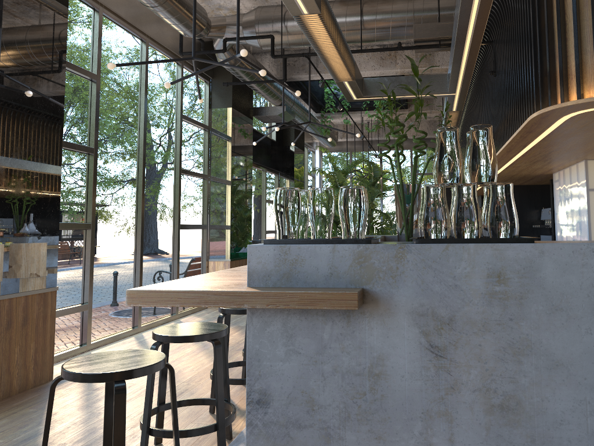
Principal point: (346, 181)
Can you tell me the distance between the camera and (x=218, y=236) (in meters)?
8.39

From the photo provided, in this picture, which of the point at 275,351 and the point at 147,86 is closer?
the point at 275,351

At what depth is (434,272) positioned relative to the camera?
1754mm

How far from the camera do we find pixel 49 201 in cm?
440

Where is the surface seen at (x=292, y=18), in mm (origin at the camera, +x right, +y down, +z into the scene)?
(-654, -1965, 6198)

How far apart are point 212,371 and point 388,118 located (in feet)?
7.49

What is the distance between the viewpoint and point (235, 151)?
28.4 ft

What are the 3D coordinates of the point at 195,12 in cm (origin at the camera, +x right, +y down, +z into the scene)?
(-143, -160, 488)

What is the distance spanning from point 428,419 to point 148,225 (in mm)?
5790

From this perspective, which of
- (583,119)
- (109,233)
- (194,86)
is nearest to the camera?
(583,119)

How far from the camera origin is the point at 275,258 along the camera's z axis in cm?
185

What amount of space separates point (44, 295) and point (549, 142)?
4.61 metres

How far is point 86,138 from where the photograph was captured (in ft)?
18.2

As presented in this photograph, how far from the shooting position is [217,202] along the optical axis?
844 cm

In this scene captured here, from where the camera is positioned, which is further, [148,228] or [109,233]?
[148,228]

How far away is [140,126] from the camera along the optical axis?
659 cm

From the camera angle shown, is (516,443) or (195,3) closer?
(516,443)

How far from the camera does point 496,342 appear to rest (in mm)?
1702

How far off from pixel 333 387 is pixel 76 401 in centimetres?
297

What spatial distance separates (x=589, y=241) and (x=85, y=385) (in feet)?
13.4

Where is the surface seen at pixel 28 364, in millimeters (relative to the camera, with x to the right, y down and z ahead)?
(-2542, 1465, 4121)

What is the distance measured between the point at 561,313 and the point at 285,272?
938 millimetres

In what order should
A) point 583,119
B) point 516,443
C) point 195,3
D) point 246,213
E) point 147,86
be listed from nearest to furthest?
point 516,443 → point 583,119 → point 195,3 → point 147,86 → point 246,213
